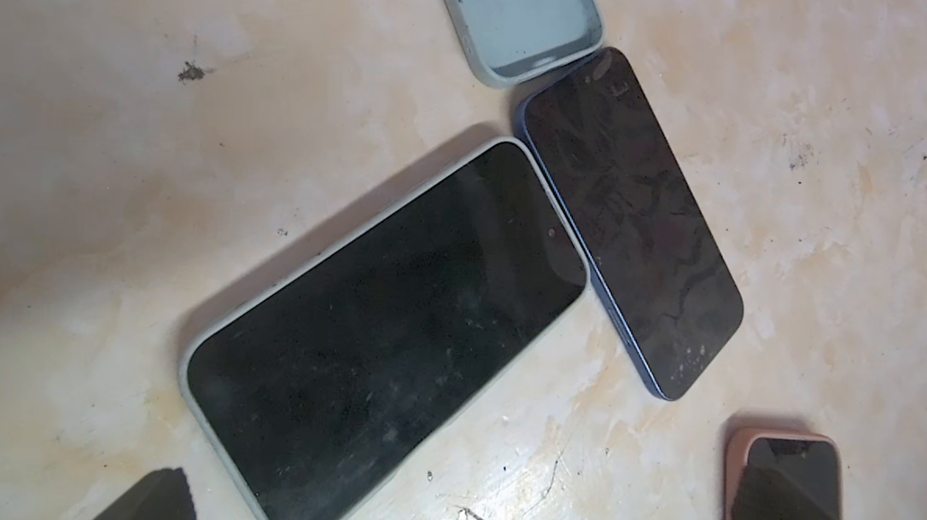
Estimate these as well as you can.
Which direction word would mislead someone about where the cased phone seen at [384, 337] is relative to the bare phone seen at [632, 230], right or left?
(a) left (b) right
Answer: b
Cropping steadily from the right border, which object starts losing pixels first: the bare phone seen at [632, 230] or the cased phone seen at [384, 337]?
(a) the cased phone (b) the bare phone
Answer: b
